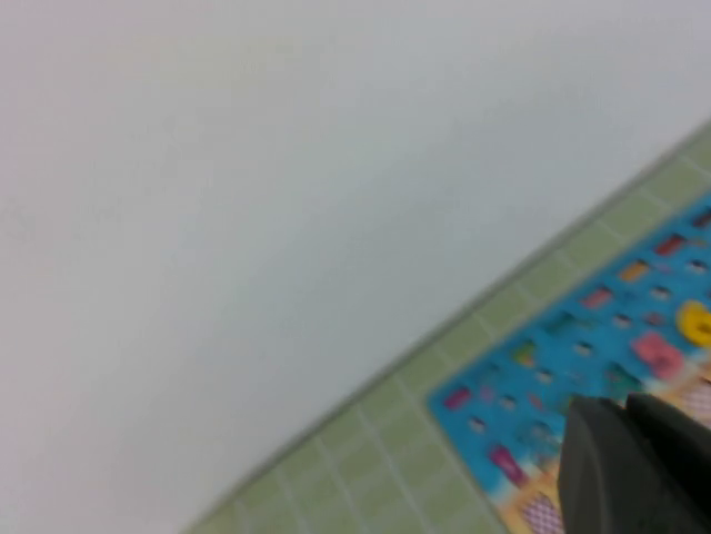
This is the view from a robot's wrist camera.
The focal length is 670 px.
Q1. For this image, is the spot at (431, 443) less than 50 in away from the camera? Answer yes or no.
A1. yes

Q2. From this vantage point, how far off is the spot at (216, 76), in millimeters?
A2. 439

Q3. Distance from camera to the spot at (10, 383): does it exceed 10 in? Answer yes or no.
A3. yes

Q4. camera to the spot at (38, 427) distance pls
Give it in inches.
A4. 22.0

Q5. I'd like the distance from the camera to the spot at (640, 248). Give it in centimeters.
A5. 62.9

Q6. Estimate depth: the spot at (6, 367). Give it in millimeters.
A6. 510

